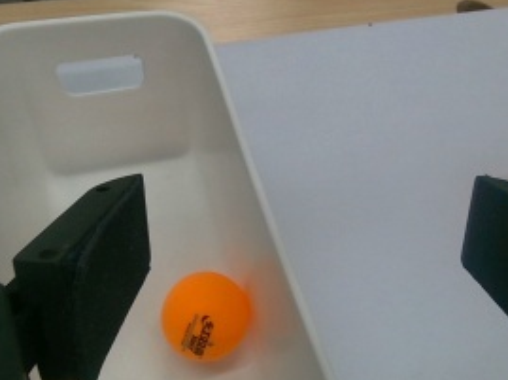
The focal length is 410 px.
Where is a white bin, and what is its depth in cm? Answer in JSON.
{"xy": [95, 104], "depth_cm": 21.4}
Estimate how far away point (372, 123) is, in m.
0.300
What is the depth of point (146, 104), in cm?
22.4
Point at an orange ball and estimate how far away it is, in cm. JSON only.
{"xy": [206, 305], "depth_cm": 18.1}
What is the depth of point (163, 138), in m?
0.245
